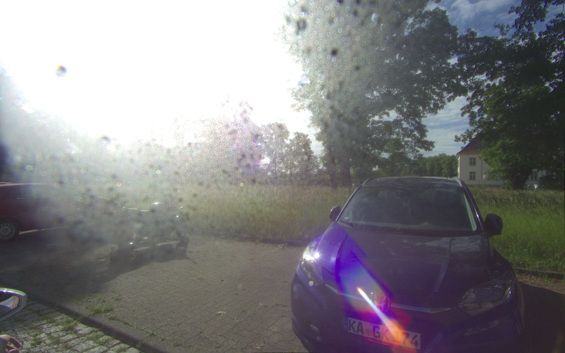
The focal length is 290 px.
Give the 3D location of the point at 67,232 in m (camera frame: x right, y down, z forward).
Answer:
(-6.38, 1.44, 8.55)

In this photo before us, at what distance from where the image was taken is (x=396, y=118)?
26749 mm

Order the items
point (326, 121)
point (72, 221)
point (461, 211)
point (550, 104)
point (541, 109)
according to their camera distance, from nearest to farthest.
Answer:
1. point (461, 211)
2. point (72, 221)
3. point (550, 104)
4. point (541, 109)
5. point (326, 121)

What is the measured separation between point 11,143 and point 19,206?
2166 inches

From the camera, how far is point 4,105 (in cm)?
4808

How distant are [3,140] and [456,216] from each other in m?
54.4

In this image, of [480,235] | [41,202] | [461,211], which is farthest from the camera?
[41,202]

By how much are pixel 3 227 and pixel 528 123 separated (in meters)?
21.9

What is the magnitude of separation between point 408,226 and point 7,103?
6627 centimetres

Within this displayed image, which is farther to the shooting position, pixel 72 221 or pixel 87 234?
pixel 72 221

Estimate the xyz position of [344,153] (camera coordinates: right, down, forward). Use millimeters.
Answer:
(4813, -2087, 22477)

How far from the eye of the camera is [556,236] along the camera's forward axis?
5144 mm

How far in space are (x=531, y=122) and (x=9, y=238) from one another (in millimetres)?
22139

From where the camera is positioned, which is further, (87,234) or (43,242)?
(87,234)

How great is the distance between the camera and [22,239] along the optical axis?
764 cm

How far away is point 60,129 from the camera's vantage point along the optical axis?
64634 mm

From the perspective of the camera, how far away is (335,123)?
68.4 feet

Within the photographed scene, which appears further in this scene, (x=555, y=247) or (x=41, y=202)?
(x=41, y=202)

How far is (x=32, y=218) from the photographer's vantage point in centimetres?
790

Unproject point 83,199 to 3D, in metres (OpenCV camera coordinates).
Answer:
(-6.25, 0.53, 9.06)

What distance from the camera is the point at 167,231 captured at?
23.5 ft

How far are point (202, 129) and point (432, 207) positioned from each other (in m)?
73.5

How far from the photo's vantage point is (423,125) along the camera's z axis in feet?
80.7
